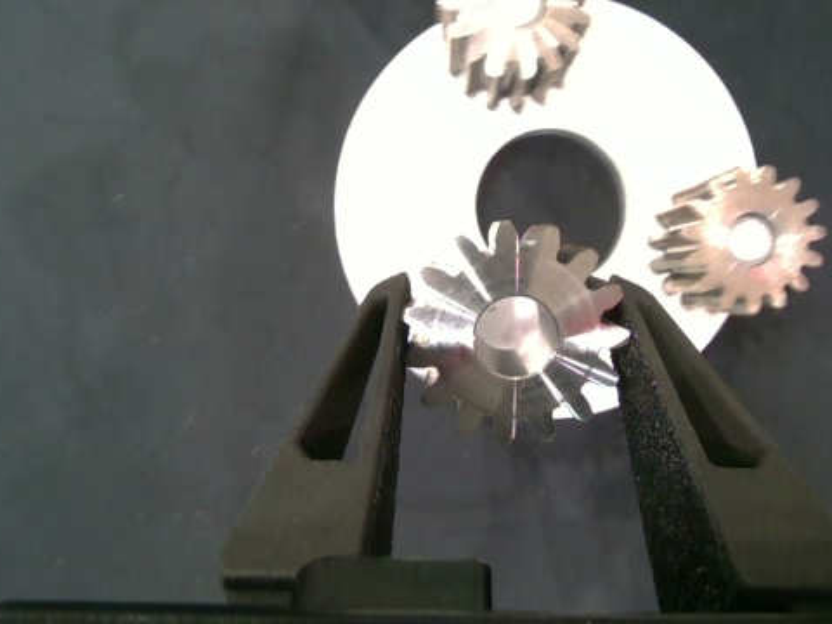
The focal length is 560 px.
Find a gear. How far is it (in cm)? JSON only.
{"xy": [734, 243], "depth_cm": 15.8}
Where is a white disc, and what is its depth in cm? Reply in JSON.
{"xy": [642, 103], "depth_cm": 18.2}
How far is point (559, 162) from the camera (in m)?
0.189
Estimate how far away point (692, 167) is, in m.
0.184
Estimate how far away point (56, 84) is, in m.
0.181
